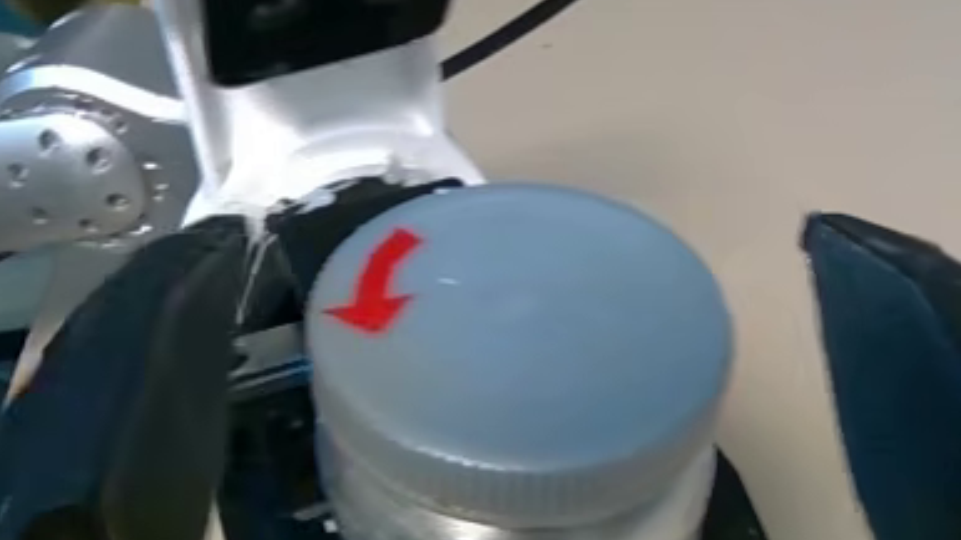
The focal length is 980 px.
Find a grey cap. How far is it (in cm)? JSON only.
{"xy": [526, 367], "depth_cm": 11.7}
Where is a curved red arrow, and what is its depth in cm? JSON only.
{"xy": [372, 312], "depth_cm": 12.8}
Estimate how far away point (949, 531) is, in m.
0.088
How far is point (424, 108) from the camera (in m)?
0.210
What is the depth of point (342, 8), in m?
0.171
